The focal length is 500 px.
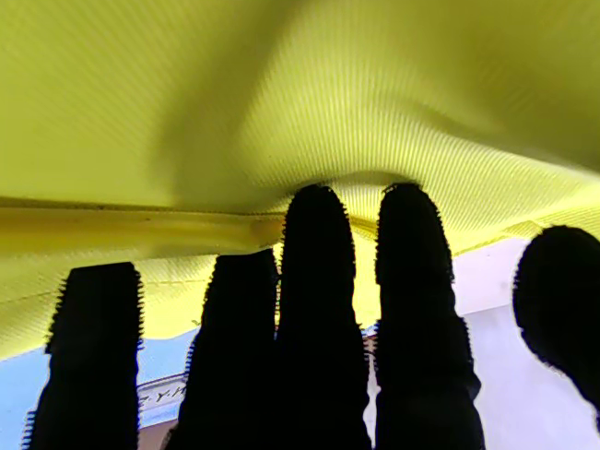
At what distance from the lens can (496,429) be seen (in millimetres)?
744

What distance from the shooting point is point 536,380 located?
0.810m

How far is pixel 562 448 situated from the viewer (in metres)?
0.751

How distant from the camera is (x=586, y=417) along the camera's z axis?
79.3 centimetres

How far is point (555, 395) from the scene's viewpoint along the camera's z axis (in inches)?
31.70

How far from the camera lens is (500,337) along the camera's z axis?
84.5 centimetres
